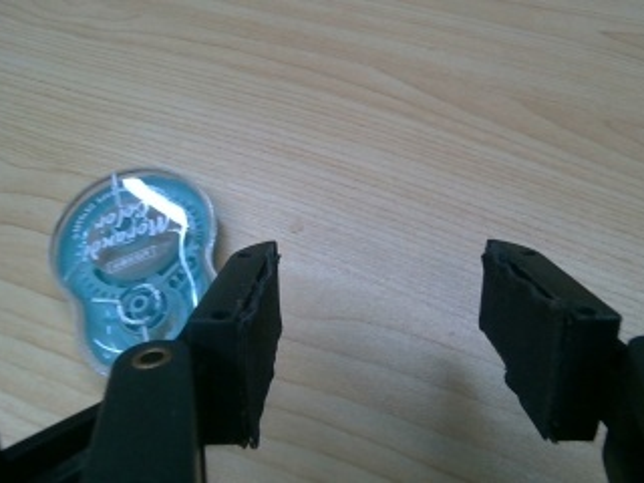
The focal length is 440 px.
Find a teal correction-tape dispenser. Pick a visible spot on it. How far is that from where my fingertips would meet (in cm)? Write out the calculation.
Where the fingertips would meet: pixel (378, 266), depth ≈ 11.2 cm
Teal correction-tape dispenser: pixel (135, 234), depth ≈ 13.4 cm
Ahead = object depth - fingertip depth = 13.4 - 11.2 = 2.2 cm
Right of the fingertips ≈ -7.2 cm
Down from the fingertips ≈ -0.9 cm
Distance = √(ahead² + right² + down²) = √(2.2² + (-7.2)² + (-0.9)²) = 7.6 cm
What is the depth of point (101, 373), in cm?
12.0
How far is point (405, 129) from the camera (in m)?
0.17
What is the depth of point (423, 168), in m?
0.16
